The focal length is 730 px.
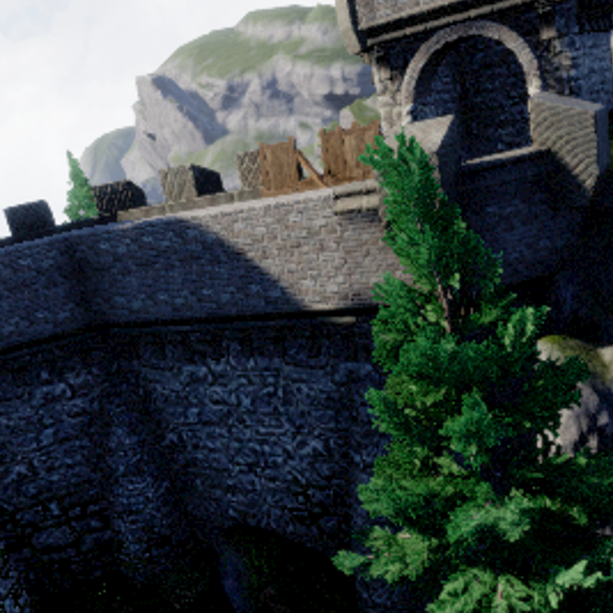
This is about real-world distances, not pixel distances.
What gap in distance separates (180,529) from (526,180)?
13938 millimetres

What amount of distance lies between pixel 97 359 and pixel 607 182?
14273 millimetres

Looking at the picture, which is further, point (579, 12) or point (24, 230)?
point (24, 230)

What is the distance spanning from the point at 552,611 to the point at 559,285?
7.96 meters

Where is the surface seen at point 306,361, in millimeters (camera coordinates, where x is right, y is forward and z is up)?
(-19, 18268, -1469)

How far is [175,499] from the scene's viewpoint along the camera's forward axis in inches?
856

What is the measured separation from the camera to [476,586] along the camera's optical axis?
1048 centimetres

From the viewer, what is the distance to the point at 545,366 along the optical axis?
11.6 metres

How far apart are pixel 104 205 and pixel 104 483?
9139mm

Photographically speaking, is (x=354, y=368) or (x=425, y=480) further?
(x=354, y=368)

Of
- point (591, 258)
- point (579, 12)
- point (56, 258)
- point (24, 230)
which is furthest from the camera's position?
point (24, 230)

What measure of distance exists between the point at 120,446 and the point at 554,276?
12997mm

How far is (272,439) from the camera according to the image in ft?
64.3

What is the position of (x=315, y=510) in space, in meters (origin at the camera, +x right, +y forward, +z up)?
(0.24, 19.62, -5.67)

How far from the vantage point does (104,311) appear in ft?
67.2

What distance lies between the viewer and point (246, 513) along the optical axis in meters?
20.9

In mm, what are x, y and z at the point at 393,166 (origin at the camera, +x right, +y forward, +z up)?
(1197, 10508, 1877)

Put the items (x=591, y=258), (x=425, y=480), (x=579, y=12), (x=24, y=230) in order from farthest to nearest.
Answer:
1. (x=24, y=230)
2. (x=579, y=12)
3. (x=591, y=258)
4. (x=425, y=480)

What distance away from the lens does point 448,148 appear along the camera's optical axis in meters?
14.5

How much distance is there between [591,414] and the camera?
14.6m

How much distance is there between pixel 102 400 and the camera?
21681 millimetres

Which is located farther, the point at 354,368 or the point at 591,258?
the point at 354,368

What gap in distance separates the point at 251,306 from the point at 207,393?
3.60m
